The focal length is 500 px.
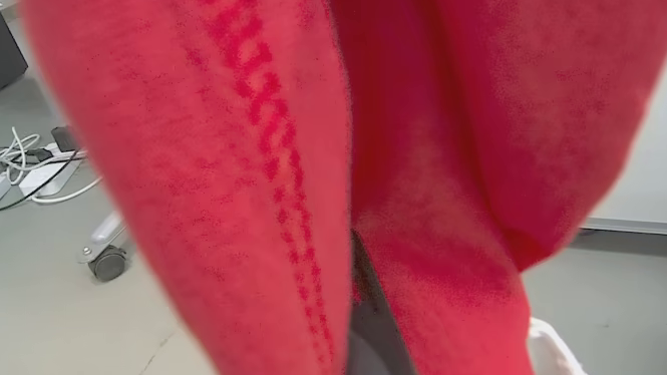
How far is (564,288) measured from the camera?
70.0cm

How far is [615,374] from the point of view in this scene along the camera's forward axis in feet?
1.911

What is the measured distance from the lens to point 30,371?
2.336ft

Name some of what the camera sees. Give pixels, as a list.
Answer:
- red cloth (289, 108)

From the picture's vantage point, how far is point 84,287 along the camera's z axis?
0.850 m

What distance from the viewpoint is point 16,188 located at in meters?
1.190

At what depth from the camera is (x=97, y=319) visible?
779mm

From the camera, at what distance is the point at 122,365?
2.285 ft

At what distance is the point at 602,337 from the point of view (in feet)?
2.054
